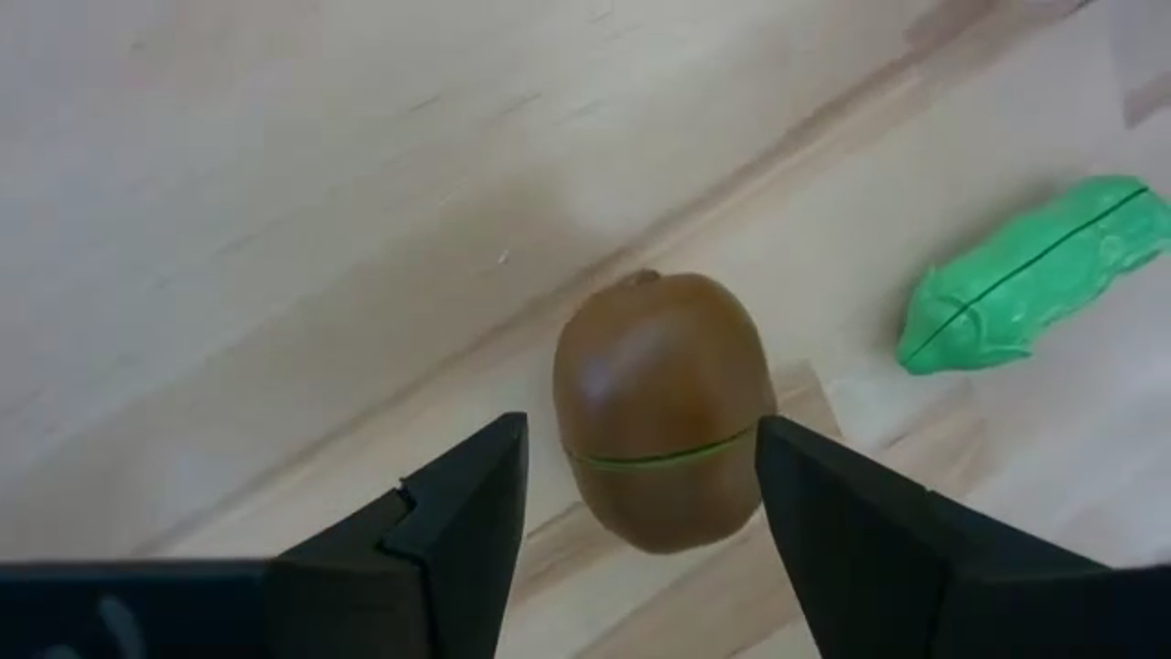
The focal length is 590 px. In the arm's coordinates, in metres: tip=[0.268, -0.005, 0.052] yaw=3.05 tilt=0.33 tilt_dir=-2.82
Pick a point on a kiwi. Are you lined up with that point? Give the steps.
Kiwi: at (663, 434)
Going straight down, the gripper lands at: (597, 393)
Gap right in the image ≈ 0.013 m
Gap up in the image ≈ -0.009 m
Image right, in the arm's axes = (cos(yaw), sin(yaw)) = (cos(3.05), sin(3.05)) = (-0.996, 0.091)
Image up, in the arm's axes = (-sin(yaw), cos(yaw)) = (-0.091, -0.996)
Move = gap right × image right + gap up × image up = 0.013 × (-0.996, 0.091) + (-0.009) × (-0.091, -0.996) = (-0.012, 0.010) m
Target = tip + move = (0.268, -0.005) + (-0.012, 0.010) = (0.256, 0.005) m
Length of the move = √((-0.012)² + 0.010²) = 0.016 m
Lined up (within 0.02 m)? 0.016 < 0.02, so yes
